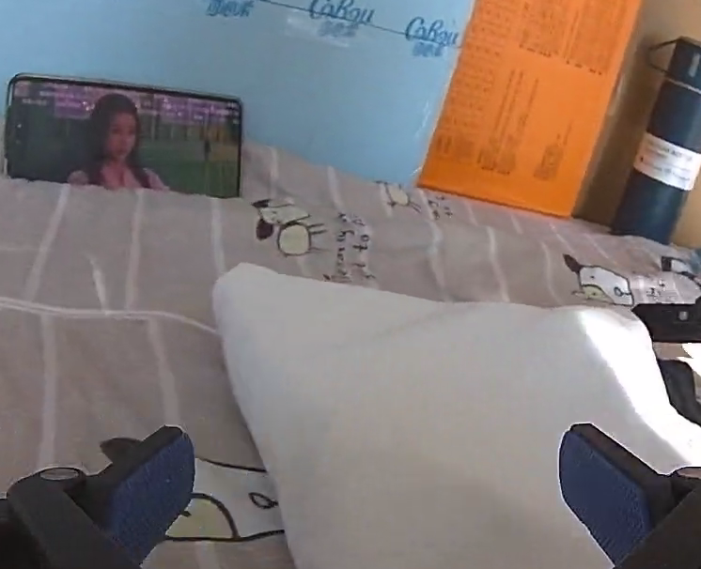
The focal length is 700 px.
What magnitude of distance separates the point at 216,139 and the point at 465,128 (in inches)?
10.83

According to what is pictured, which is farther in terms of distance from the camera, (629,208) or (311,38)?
(629,208)

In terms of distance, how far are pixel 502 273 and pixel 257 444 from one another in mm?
262

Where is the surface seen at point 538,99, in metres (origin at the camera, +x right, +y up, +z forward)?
(0.181, 0.178, 0.645)

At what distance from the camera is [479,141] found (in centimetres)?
65.1

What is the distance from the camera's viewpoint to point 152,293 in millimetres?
309

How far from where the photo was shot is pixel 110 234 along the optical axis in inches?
13.76

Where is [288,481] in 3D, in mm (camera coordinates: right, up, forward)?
(-18, -56, 196)

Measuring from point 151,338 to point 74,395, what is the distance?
0.166 ft

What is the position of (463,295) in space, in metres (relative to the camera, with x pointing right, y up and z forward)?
(0.066, -0.006, 0.409)

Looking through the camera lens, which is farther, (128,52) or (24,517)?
(128,52)

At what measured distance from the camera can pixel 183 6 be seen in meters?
0.421

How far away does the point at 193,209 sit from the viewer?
15.63 inches

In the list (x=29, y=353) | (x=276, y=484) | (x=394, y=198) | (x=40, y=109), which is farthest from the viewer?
(x=394, y=198)

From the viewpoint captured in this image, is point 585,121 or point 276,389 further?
point 585,121

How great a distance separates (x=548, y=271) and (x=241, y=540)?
32.6 centimetres

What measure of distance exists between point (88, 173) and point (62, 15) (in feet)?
0.329

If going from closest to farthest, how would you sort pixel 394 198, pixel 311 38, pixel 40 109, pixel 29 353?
pixel 29 353, pixel 40 109, pixel 311 38, pixel 394 198

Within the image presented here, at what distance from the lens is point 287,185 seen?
19.05 inches

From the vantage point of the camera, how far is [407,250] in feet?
1.384

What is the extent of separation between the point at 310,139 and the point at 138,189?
147 millimetres

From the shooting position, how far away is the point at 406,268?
411mm

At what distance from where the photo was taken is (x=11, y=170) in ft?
1.251
